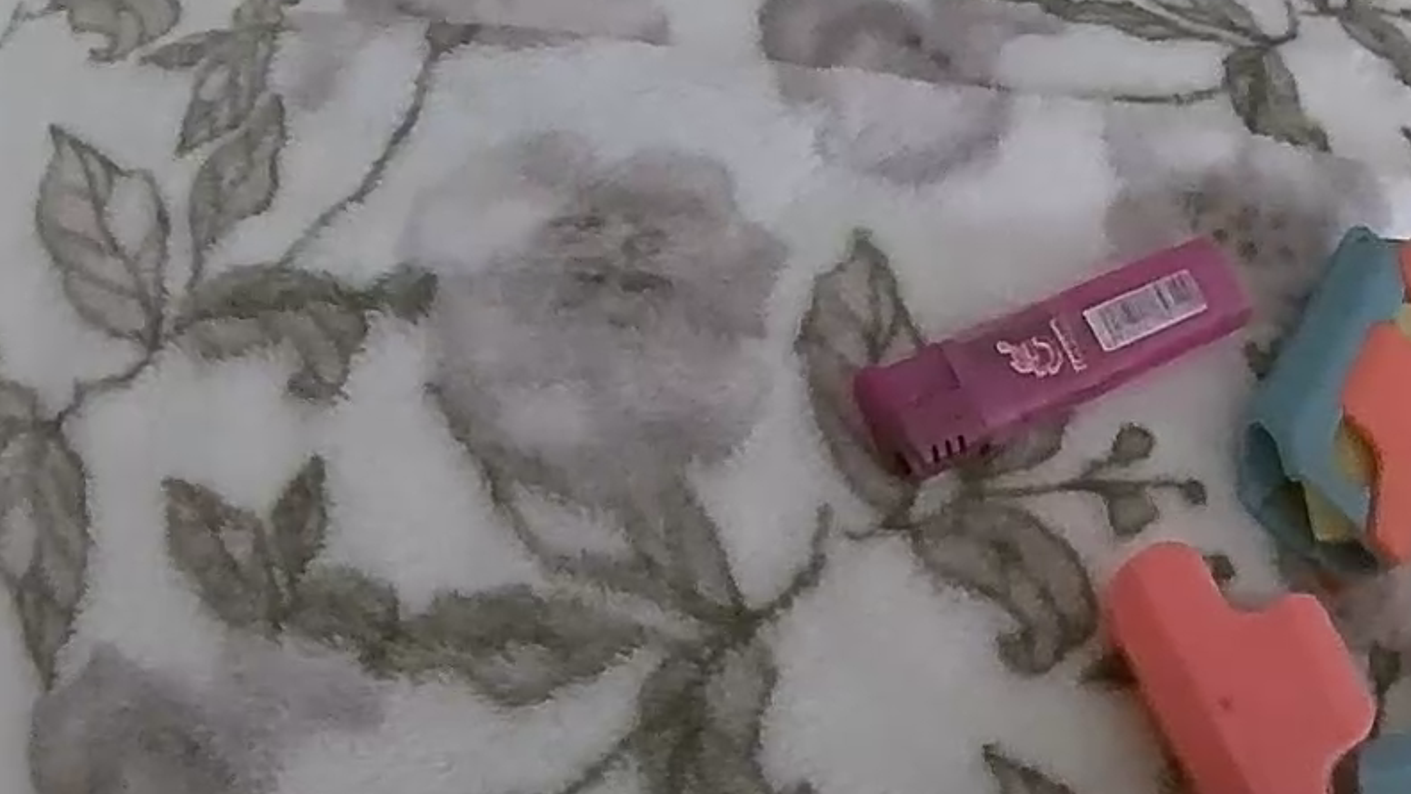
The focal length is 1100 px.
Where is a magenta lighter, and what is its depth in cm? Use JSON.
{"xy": [939, 404], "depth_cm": 17.5}
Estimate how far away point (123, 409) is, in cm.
16.6
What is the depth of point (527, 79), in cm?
19.0
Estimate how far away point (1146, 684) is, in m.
0.165
